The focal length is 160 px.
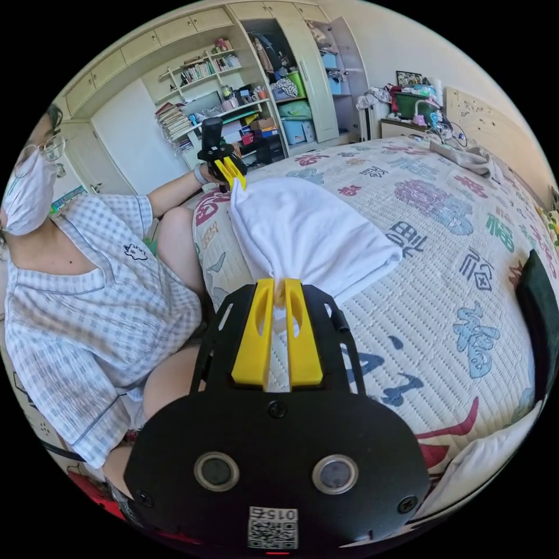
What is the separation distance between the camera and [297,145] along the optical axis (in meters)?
1.73

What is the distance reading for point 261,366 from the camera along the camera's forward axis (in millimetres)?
63

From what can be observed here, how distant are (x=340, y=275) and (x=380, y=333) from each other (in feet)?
0.25

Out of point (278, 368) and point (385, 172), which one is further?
point (385, 172)

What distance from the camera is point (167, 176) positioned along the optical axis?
5.302 ft

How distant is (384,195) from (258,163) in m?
2.32

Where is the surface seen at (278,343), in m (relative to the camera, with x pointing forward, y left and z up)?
(0.174, 0.001, -0.067)

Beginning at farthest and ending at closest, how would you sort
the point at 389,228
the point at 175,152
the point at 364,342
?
the point at 175,152
the point at 389,228
the point at 364,342

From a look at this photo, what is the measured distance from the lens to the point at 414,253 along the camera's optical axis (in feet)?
0.59

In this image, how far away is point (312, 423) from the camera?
40 millimetres

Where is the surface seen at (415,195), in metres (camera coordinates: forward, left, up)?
(0.234, -0.275, 0.176)

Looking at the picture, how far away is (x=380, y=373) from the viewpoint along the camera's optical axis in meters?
0.13

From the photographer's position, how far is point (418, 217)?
0.21 meters

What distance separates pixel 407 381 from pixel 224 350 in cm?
16.8

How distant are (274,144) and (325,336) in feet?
7.24

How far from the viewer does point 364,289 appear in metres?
0.18

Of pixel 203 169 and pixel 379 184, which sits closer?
pixel 379 184

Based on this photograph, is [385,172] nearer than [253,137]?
Yes

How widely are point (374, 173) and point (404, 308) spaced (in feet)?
1.16

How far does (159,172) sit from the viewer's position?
1527 millimetres

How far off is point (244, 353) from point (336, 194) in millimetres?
346

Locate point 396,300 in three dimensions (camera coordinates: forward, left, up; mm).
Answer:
(161, -135, -21)

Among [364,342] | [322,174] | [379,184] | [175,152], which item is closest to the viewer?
[364,342]
